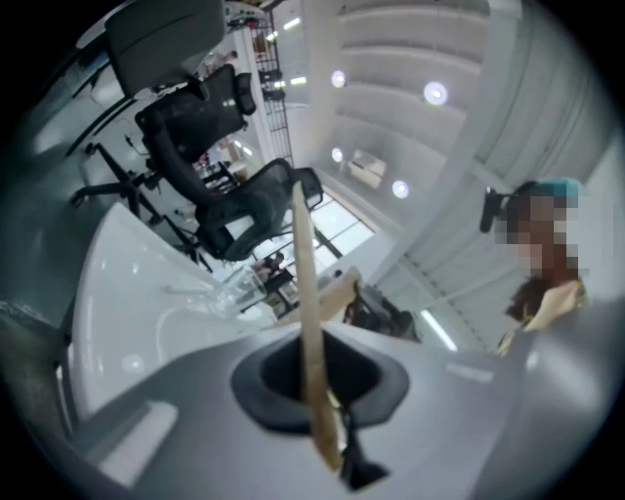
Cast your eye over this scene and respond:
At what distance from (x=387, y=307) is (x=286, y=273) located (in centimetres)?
26.9

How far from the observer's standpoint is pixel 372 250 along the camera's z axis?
4.477m

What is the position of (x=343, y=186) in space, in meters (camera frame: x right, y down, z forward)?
(1.154, -2.520, 5.466)

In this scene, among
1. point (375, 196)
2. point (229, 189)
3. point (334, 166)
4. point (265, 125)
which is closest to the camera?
point (229, 189)

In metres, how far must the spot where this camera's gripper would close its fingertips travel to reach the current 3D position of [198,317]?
0.202

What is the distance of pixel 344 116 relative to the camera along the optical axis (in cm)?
436.9

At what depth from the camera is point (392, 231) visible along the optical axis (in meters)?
4.726

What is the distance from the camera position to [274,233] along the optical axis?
1.007m

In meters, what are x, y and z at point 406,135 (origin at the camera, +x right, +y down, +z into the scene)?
(2.701, -3.347, 3.211)

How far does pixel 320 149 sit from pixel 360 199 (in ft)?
9.518

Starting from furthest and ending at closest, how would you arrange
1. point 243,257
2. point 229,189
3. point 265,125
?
point 265,125 → point 243,257 → point 229,189

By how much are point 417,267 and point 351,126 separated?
5.389 m

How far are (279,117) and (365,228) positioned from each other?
199.17 inches

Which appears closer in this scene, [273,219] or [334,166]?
[273,219]

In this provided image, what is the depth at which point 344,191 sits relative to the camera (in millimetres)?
5635

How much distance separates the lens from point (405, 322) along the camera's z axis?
21.8cm

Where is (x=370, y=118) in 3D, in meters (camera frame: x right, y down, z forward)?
(1.864, -4.330, 3.706)

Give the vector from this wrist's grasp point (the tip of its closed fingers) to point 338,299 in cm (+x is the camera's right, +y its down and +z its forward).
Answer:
(2.9, 2.1, 10.4)

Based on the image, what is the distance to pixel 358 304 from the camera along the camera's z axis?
24.2 centimetres

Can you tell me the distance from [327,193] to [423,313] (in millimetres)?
5395

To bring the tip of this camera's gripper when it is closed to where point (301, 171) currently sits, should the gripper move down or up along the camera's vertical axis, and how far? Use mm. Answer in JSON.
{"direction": "up", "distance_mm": 573}

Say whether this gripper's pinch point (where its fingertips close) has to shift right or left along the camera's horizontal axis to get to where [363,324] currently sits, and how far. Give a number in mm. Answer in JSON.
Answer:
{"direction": "right", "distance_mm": 78}

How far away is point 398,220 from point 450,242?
10.788 ft

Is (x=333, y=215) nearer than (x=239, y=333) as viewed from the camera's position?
No

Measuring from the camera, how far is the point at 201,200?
0.661 metres

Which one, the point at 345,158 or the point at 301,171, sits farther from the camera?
the point at 345,158

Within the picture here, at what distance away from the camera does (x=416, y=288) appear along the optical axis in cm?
244.9
